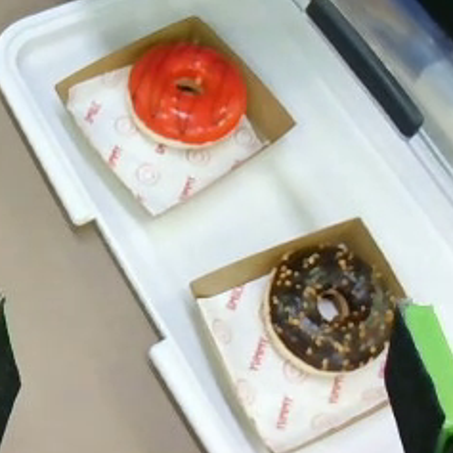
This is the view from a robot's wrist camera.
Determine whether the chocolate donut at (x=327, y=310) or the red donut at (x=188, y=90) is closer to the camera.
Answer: The chocolate donut
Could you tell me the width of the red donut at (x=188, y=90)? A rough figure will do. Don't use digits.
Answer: Three inches
